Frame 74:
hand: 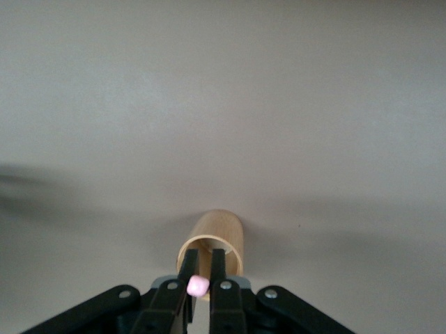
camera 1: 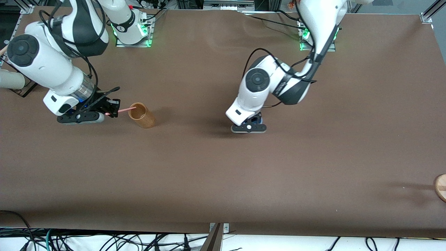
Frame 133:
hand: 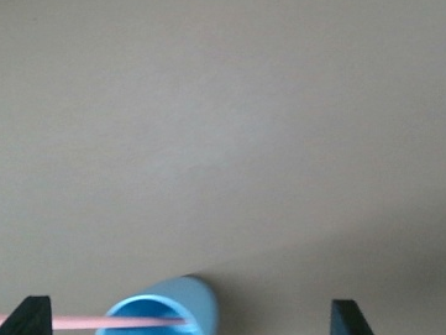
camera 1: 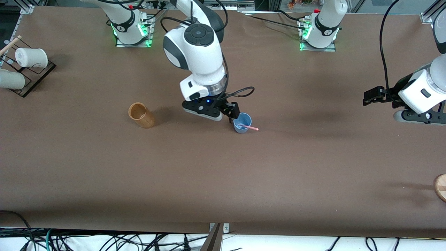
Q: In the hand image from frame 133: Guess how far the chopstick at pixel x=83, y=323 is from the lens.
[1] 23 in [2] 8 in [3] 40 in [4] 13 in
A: [4] 13 in
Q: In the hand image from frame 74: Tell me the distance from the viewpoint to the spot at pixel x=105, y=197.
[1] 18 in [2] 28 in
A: [1] 18 in
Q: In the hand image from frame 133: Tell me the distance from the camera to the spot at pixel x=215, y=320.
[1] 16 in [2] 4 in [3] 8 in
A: [1] 16 in
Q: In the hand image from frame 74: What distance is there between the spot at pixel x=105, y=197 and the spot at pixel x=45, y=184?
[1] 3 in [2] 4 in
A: [2] 4 in
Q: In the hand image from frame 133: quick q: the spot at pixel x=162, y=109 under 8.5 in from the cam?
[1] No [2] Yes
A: [1] No
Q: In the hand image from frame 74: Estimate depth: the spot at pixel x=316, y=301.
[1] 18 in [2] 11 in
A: [1] 18 in
